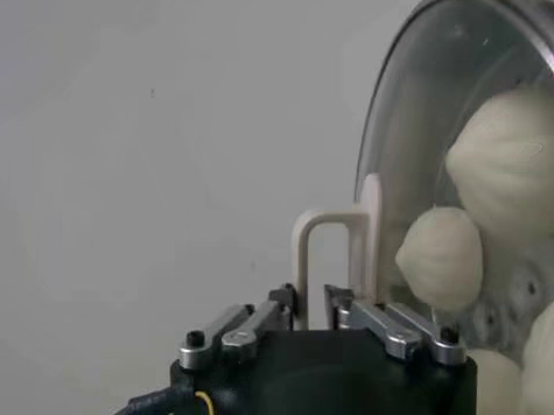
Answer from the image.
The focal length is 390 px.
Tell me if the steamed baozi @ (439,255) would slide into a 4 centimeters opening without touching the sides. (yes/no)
no

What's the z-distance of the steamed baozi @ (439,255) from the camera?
26.8 centimeters

